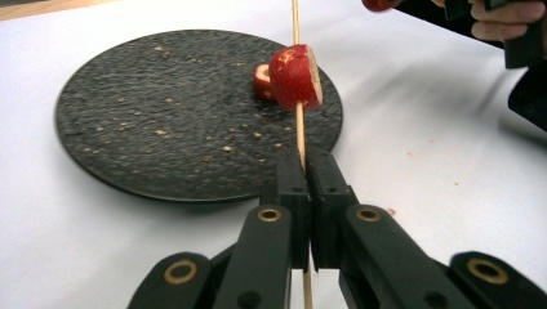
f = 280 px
1. Looking at this photo, what's the depth of pixel [463, 80]? A rough figure will do.
326 millimetres
2. Tell me how far it is between the red fruit slice near [297, 77] and pixel [43, 122]. A rough figure will do.
212 millimetres
3. Could you estimate how far pixel [92, 128] is from the camera? A rough figure will do.
183 millimetres
